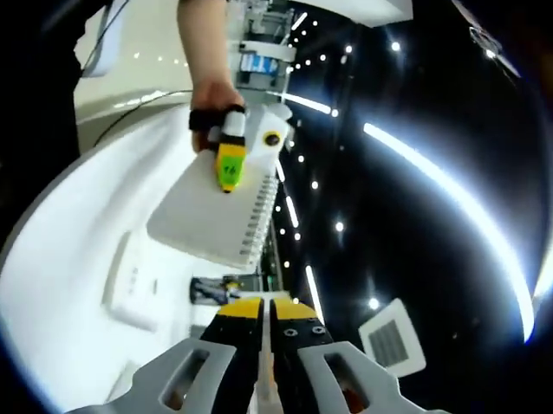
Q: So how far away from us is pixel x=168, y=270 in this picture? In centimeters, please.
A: 26 cm
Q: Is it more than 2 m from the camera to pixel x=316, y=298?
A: yes
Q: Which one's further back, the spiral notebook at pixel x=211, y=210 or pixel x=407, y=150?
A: pixel x=407, y=150
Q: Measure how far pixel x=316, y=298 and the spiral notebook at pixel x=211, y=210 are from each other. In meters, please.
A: 4.04 m
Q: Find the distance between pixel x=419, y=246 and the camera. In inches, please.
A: 66 in
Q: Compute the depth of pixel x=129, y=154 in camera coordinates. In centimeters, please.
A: 14 cm
